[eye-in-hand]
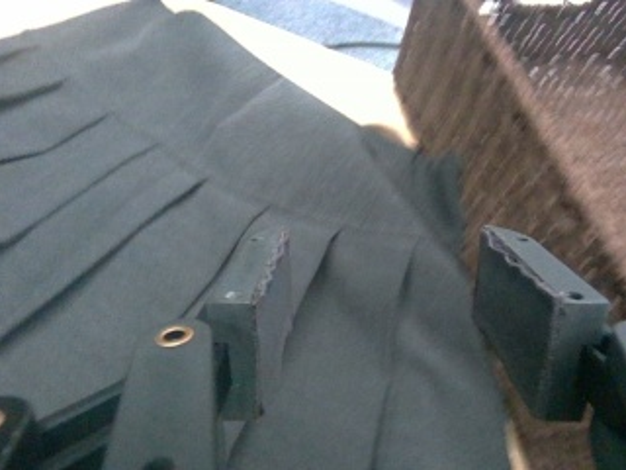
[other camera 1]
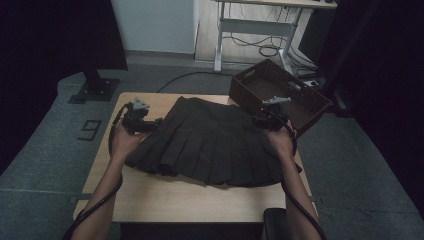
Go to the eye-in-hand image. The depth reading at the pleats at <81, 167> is 0.317 m.
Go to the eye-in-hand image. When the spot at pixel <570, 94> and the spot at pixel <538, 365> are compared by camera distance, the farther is the spot at pixel <570, 94>.
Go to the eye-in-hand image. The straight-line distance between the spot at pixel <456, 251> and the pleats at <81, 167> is 0.272 m.
